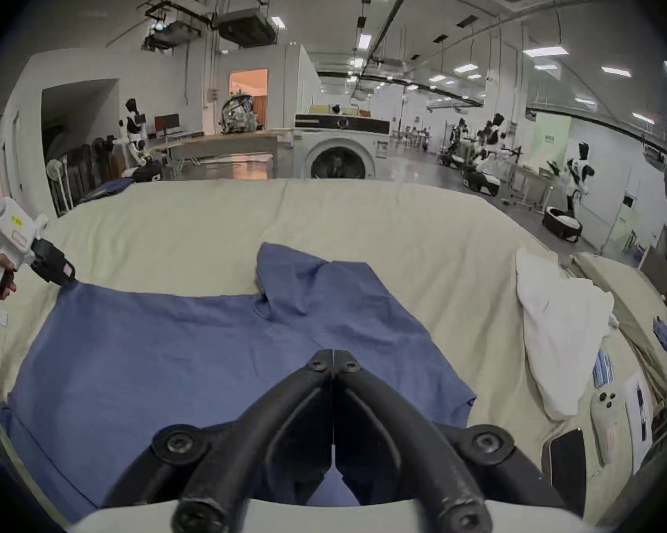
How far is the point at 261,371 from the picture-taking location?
0.695 feet

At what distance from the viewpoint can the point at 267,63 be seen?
4.020 m

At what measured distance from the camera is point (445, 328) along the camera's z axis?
27.0 centimetres

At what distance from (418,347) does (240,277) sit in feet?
0.892

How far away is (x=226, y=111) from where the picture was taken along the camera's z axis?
1044mm

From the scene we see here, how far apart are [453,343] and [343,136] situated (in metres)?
1.256

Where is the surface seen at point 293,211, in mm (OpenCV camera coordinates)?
(-99, -137, 536)

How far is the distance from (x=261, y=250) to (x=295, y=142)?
1.115 m

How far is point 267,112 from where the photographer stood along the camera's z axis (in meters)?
4.846

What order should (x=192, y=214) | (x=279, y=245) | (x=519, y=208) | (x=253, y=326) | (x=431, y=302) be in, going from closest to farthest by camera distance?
(x=253, y=326), (x=431, y=302), (x=279, y=245), (x=192, y=214), (x=519, y=208)

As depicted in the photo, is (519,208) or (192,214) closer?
(192,214)

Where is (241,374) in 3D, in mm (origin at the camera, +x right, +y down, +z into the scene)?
(-97, 116, 206)

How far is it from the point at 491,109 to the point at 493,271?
6828mm

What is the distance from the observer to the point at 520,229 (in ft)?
1.965

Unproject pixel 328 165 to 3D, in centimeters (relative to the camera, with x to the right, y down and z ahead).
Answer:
(-3.1, -63.4, 129.7)

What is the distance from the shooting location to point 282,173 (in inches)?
51.80

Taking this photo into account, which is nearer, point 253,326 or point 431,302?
point 253,326

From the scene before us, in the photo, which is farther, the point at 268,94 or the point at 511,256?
the point at 268,94

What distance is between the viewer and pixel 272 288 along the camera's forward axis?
0.298 m

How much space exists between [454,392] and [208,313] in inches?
12.30

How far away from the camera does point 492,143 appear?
285.2 cm

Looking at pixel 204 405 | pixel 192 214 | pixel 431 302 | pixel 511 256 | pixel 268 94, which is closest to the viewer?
pixel 204 405

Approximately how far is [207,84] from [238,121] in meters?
5.400
